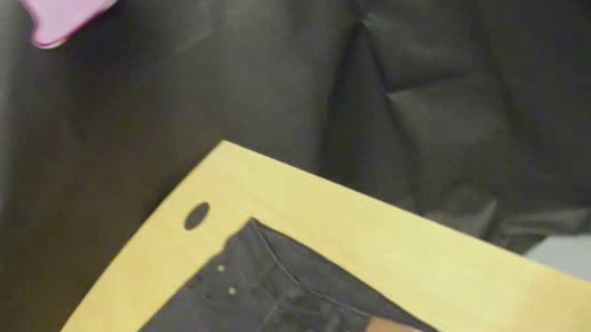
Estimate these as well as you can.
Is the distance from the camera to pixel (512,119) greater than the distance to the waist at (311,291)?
Yep.
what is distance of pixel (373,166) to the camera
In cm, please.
Close to 101.4 cm.
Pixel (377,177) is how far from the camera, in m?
The depth is 1.032 m.
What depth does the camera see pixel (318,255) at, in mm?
359 mm from the camera.
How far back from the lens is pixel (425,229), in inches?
The camera is 12.9 in from pixel (425,229).
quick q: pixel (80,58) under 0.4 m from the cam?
Nope.
